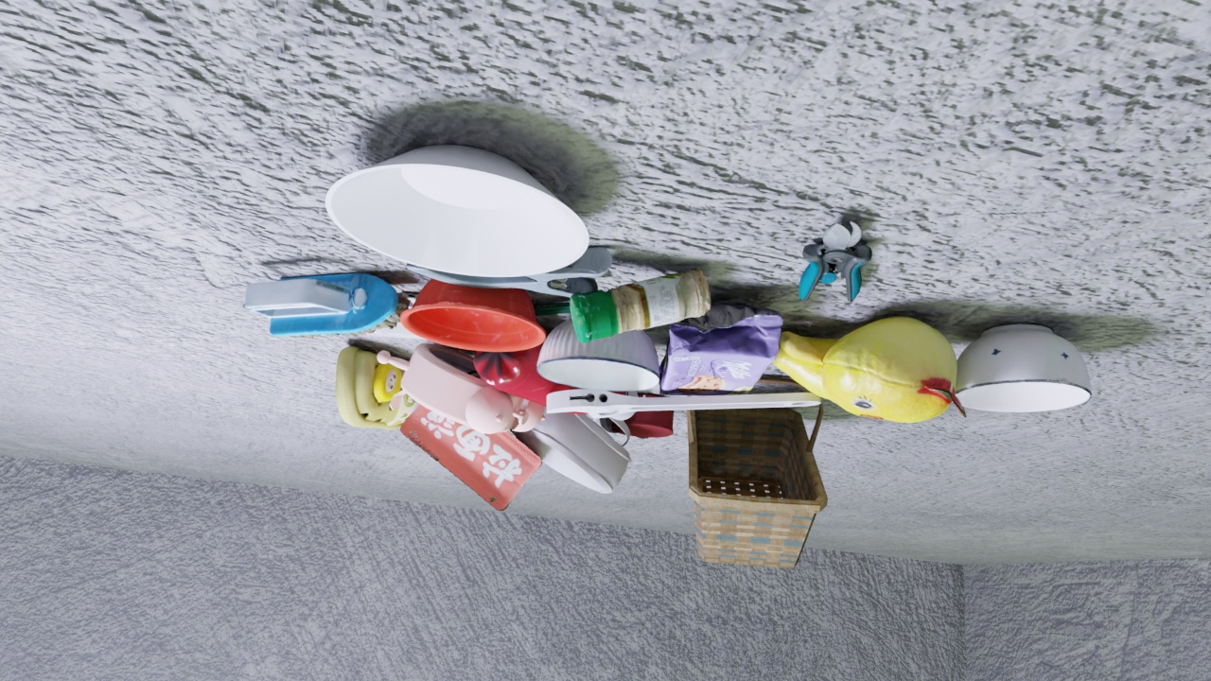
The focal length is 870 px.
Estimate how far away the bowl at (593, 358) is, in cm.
83.5
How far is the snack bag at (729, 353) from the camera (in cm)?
81.8
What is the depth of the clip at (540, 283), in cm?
71.5
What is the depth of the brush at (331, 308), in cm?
78.8
